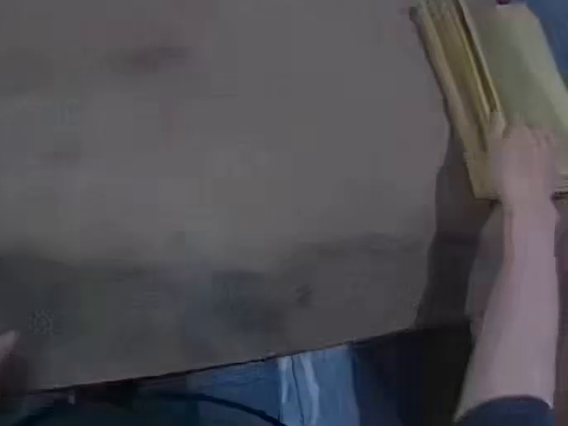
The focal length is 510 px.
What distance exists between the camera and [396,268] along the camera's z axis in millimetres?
512

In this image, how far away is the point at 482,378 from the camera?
1.249 ft

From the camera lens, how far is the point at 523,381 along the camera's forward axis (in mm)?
363

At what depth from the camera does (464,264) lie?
21.11 inches

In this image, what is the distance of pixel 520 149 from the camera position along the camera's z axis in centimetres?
47.7

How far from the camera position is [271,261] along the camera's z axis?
476 millimetres
